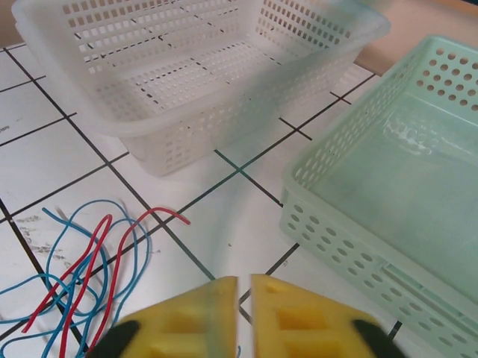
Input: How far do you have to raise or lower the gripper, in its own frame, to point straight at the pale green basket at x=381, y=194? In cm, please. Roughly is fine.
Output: down by 8 cm
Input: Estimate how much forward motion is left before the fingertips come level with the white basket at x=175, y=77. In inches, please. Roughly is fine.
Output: 14 in
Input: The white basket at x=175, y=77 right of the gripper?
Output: no
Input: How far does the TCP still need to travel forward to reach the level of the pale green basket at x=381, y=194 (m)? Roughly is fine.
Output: 0.20 m
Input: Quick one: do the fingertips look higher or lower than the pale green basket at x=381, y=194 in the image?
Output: lower
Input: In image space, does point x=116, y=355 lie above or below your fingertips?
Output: below
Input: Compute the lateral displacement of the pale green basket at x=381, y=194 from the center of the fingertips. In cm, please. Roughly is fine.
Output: right by 15 cm
